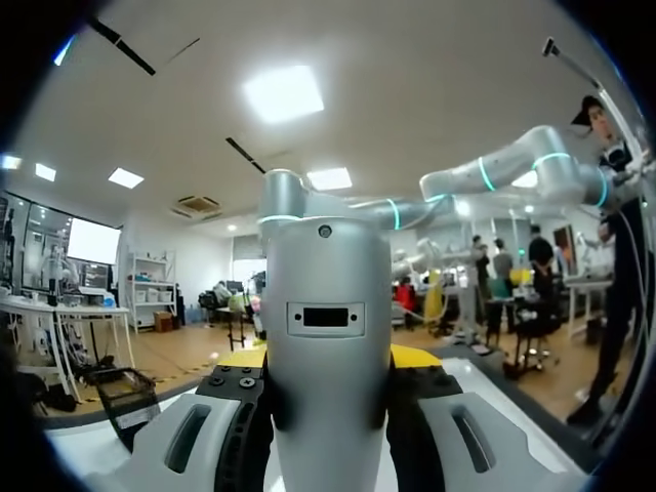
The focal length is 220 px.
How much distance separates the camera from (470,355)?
1.554 ft

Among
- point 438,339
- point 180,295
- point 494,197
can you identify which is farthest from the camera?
point 180,295

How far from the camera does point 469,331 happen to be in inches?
67.85

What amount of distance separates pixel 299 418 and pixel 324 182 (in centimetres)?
357.0

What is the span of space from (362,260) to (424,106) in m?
2.445

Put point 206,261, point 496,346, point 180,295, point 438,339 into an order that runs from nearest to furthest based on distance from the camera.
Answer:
point 496,346 → point 438,339 → point 180,295 → point 206,261

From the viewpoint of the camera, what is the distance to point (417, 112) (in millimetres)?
1835

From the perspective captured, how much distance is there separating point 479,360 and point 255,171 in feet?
10.824

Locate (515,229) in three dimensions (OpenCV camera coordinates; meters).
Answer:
(3.951, -0.534, 3.473)

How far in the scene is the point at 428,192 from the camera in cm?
60.3

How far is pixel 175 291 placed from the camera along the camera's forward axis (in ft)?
12.871

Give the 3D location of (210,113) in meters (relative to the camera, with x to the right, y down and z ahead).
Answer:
(-1.260, -1.446, 1.624)

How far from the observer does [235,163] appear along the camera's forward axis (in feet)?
8.624

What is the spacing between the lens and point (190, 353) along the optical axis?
2343 millimetres

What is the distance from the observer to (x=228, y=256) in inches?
218.64

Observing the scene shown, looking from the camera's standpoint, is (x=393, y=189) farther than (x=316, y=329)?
Yes

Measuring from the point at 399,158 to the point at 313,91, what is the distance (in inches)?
65.32

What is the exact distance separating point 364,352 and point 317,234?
0.145 ft

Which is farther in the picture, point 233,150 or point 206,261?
point 206,261

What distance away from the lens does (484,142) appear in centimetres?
210.2

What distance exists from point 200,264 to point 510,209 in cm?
750.8

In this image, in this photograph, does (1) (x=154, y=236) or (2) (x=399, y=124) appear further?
(1) (x=154, y=236)

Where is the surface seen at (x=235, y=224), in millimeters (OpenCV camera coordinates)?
(-2350, -689, 4824)
